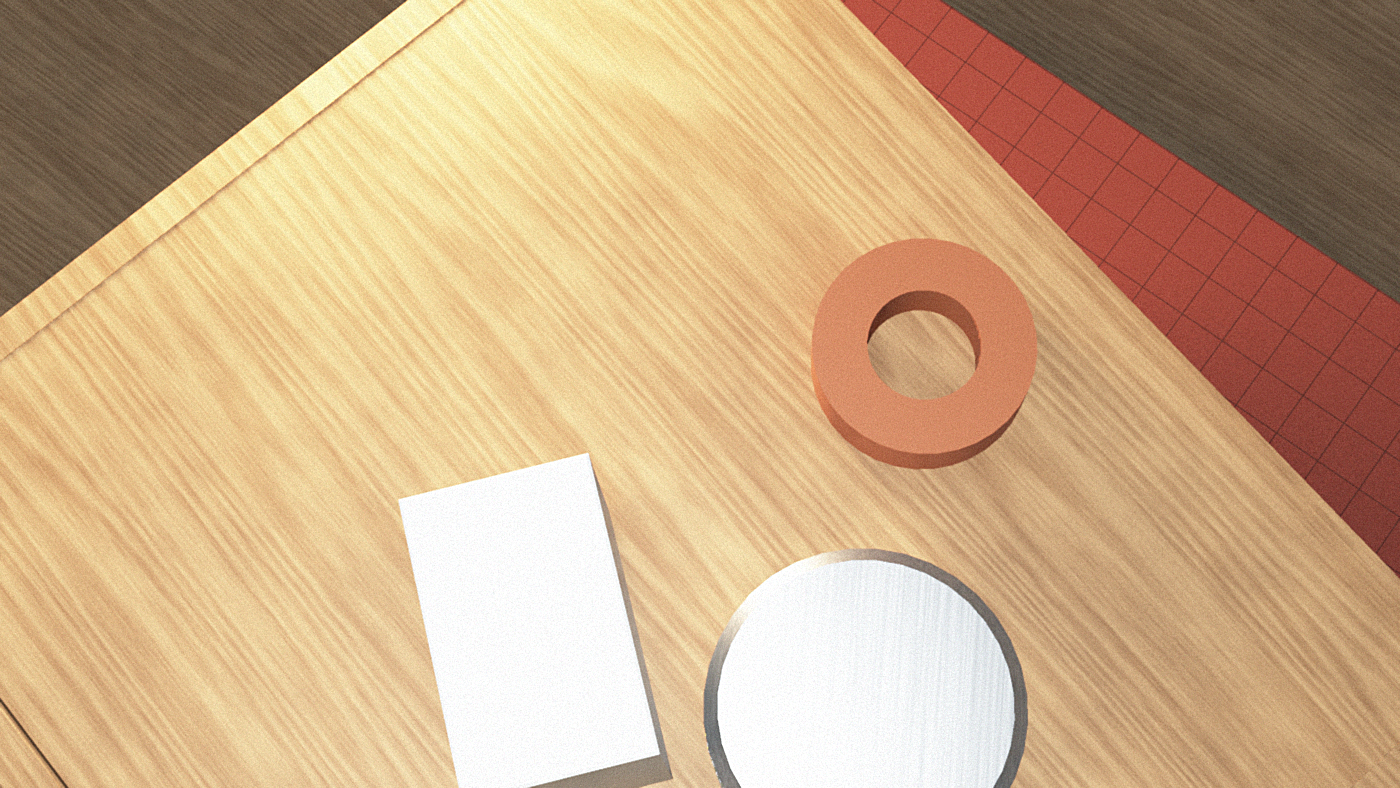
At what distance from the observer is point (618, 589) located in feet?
1.700

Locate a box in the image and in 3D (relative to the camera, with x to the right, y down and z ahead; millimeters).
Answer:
(534, 632), at (-41, 59, 516)

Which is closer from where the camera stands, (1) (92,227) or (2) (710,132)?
(2) (710,132)

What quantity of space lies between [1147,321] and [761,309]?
4.39 inches

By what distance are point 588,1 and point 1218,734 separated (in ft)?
0.931

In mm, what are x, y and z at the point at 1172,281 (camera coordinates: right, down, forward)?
(255, -61, 1130)

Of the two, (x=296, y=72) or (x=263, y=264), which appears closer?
(x=263, y=264)

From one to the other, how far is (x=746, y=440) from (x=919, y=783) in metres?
0.115

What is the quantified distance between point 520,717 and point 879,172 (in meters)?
0.206

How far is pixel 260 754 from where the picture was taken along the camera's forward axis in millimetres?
583

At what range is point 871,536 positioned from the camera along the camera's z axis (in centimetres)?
59.3

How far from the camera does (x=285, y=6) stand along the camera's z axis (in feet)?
6.489

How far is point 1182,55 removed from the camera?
1.934 metres

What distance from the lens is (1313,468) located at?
1101 mm

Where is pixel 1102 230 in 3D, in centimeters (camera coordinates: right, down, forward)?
(21.9, -8.9, 113.9)

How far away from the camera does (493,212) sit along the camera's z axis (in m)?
0.622

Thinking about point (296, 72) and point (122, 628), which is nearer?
point (122, 628)

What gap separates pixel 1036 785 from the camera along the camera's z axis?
1.881ft
